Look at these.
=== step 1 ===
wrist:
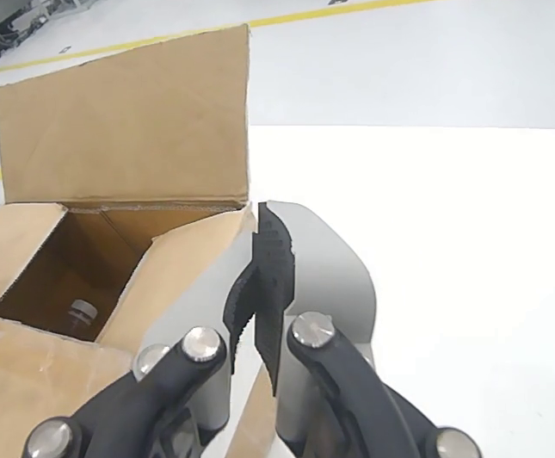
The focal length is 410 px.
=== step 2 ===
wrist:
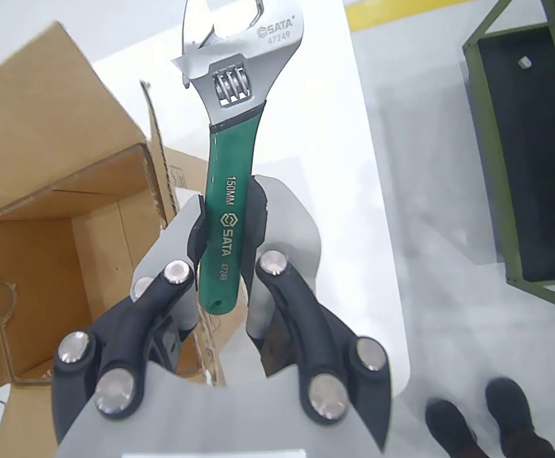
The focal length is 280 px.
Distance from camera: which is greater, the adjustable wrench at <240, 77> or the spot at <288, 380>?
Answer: the adjustable wrench at <240, 77>
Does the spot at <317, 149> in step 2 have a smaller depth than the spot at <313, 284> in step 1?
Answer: nope
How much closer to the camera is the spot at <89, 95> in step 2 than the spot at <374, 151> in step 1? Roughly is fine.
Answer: 29 centimetres
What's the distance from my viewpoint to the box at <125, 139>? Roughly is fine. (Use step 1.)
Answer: approximately 32 centimetres
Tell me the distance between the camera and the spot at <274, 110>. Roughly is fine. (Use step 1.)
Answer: approximately 184 centimetres
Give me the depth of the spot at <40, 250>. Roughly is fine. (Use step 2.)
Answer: approximately 39 centimetres
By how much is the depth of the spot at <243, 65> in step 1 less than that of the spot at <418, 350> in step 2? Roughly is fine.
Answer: 70 centimetres
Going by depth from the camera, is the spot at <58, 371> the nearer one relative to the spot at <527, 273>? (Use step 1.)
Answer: yep
